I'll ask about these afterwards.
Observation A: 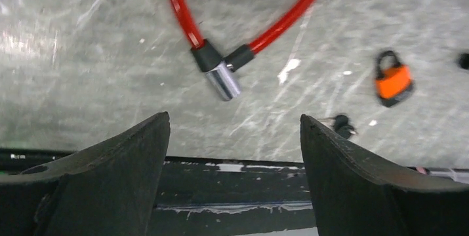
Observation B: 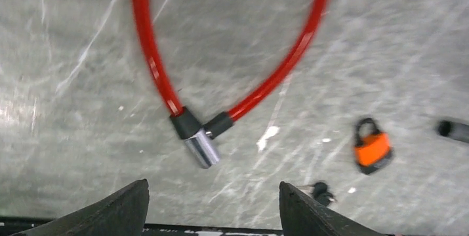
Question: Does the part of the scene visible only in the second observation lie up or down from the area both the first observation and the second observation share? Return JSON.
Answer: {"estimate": "up"}

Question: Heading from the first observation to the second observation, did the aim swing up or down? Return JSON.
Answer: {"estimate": "up"}

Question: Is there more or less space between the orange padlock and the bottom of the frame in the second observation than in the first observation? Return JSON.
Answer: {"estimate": "less"}

